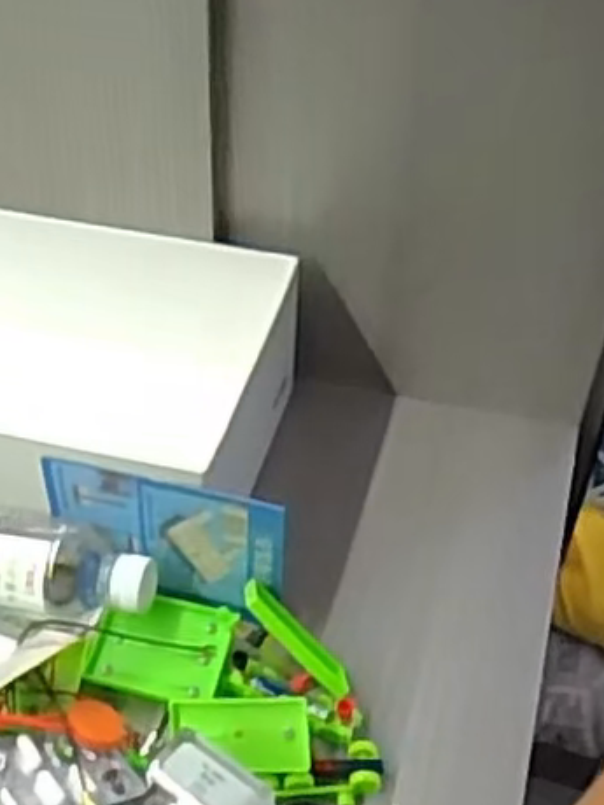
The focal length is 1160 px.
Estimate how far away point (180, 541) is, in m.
0.657
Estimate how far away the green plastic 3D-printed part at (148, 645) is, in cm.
65.6
